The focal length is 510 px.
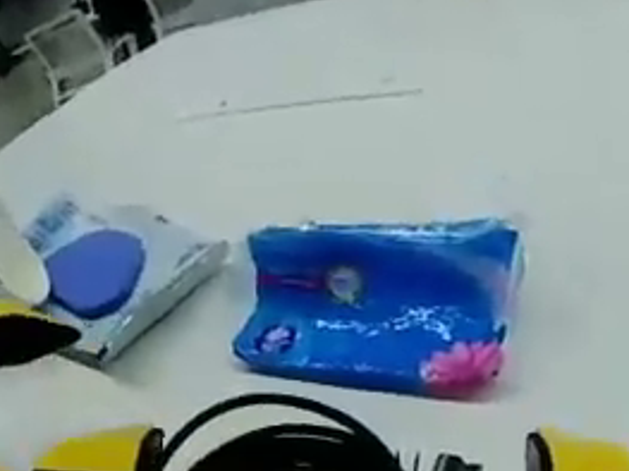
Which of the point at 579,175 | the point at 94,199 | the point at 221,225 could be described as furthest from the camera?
the point at 94,199

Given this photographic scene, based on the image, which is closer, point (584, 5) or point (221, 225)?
point (221, 225)

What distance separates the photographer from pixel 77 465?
0.273 feet

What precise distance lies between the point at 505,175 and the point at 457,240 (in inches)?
4.47

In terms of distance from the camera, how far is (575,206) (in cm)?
26.6

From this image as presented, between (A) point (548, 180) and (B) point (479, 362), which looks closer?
(B) point (479, 362)

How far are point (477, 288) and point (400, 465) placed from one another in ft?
0.287

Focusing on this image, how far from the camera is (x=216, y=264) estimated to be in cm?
30.1

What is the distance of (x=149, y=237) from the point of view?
1.133 feet

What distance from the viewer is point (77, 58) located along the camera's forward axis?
2.860 meters

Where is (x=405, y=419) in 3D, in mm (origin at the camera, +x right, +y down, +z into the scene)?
(37, 76, 195)

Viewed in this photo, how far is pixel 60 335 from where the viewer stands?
210 mm

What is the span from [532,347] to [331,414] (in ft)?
0.300

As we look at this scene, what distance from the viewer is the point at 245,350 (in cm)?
24.0

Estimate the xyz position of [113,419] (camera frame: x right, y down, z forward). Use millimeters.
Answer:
(-103, 95, 232)

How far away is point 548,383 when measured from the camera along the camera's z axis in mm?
186

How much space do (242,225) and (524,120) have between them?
22.9 cm

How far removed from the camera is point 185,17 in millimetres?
2856

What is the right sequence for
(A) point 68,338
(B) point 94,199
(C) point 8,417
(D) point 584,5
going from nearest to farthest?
(A) point 68,338 → (C) point 8,417 → (B) point 94,199 → (D) point 584,5

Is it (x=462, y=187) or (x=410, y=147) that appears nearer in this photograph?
(x=462, y=187)

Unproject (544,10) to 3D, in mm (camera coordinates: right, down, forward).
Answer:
(315, -310, 595)

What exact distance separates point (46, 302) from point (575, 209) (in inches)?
13.79

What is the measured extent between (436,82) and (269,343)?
0.331m
